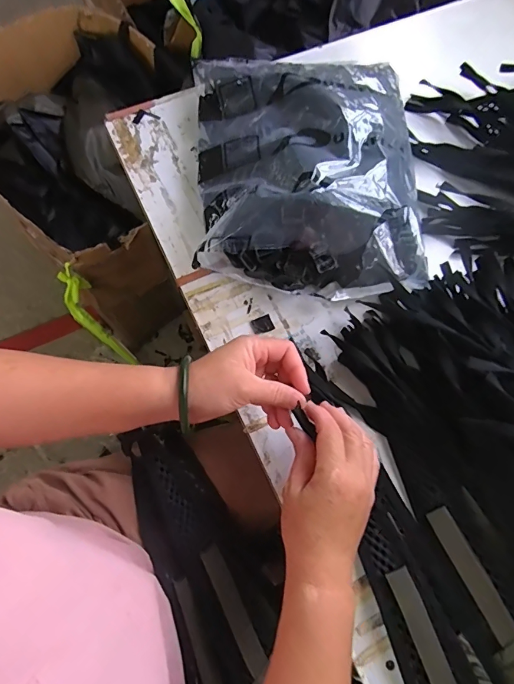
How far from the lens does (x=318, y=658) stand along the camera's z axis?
29.0 cm

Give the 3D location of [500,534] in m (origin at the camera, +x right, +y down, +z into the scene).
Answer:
(0.225, 0.178, 0.384)

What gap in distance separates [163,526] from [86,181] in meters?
0.801

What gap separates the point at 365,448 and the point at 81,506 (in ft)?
1.020

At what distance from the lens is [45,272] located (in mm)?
1363

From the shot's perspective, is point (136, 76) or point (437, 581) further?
point (136, 76)

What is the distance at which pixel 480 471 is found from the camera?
15.48 inches

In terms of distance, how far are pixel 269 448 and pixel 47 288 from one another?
120.8cm

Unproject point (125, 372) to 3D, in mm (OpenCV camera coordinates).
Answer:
(-109, 25, 346)

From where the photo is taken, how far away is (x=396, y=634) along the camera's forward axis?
1.227 feet

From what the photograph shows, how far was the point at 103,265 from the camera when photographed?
0.787 m

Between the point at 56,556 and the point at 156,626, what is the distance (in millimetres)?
120

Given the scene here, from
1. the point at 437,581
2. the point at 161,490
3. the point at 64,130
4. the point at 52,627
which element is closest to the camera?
the point at 52,627

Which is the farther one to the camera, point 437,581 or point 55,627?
point 437,581

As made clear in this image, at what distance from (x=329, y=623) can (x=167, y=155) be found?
21.12 inches

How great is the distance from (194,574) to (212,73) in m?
0.615

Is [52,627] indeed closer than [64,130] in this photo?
Yes

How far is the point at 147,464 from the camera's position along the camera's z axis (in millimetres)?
466

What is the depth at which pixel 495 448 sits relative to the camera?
0.388m

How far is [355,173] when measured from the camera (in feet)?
1.450

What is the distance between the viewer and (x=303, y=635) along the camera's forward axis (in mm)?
299

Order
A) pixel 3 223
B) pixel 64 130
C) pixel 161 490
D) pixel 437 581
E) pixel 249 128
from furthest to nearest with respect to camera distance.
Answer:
pixel 3 223
pixel 64 130
pixel 249 128
pixel 161 490
pixel 437 581

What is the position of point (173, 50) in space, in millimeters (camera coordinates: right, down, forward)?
(-181, -628, 894)
